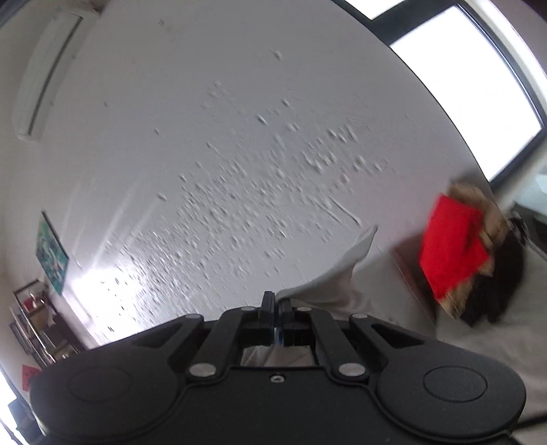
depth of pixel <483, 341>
~326 millimeters.

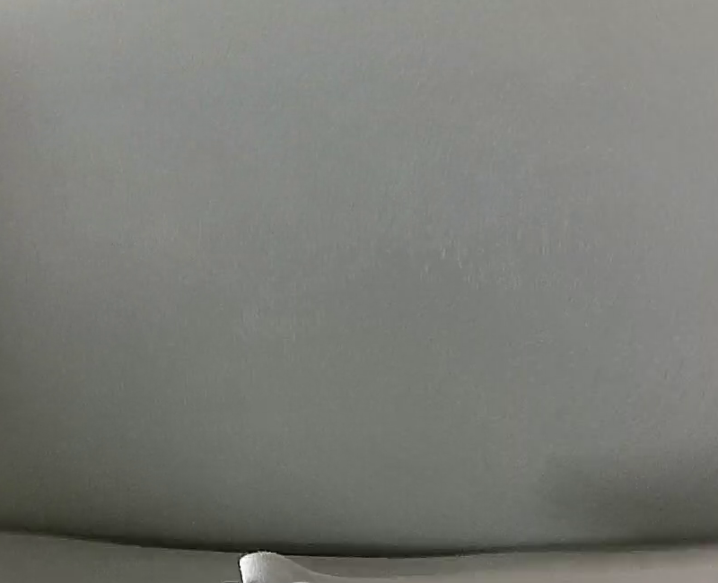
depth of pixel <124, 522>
~225 millimeters.

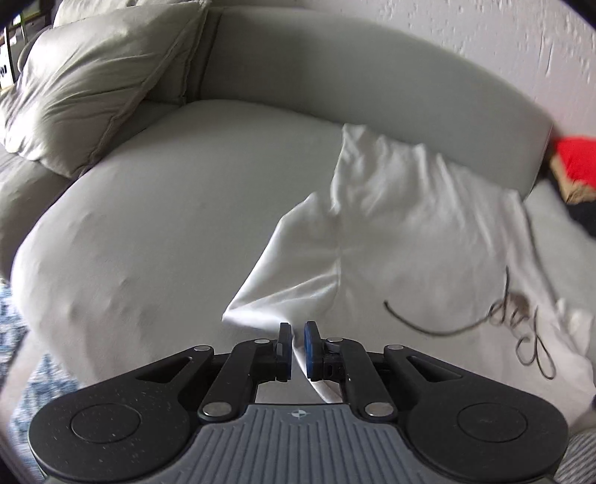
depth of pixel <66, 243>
~236 millimeters.

